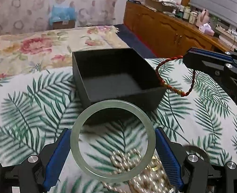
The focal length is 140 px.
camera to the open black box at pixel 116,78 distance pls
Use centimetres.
Maybe 29.7 centimetres.
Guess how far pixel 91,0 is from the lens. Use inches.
Its depth is about 66.1 inches.
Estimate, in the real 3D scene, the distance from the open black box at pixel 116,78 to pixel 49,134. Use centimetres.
Approximately 17.1 centimetres.
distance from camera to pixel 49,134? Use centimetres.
Roughly 18.5 centimetres.
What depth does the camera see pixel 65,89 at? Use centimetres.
About 25.3 centimetres from the camera.
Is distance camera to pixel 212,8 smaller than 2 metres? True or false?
true
